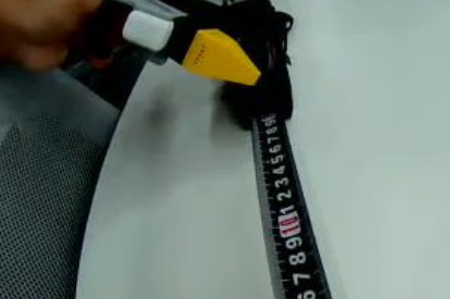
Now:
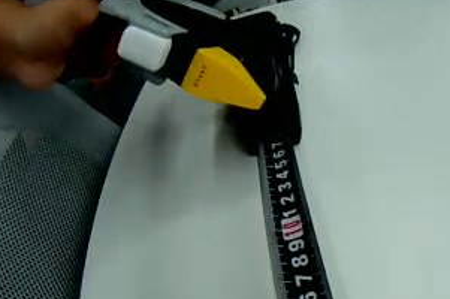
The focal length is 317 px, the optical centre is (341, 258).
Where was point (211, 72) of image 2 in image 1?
[210, 51]
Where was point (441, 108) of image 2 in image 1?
[430, 89]
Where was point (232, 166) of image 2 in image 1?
[227, 142]
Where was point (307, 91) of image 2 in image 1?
[299, 73]
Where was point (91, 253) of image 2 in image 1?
[90, 228]
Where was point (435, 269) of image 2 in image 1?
[422, 235]
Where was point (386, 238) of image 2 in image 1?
[374, 206]
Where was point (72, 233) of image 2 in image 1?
[71, 211]
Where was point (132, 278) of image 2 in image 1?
[129, 249]
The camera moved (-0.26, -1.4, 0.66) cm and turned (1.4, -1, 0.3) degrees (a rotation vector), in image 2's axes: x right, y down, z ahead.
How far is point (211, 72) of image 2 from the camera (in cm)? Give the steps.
Same point in image 1: (210, 51)
Lens distortion: too large to triangulate
Estimated depth ≈ 14.2 cm
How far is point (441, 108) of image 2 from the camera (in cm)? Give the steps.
Same point in image 1: (430, 89)
Lens distortion: too large to triangulate
Estimated depth ≈ 21.5 cm
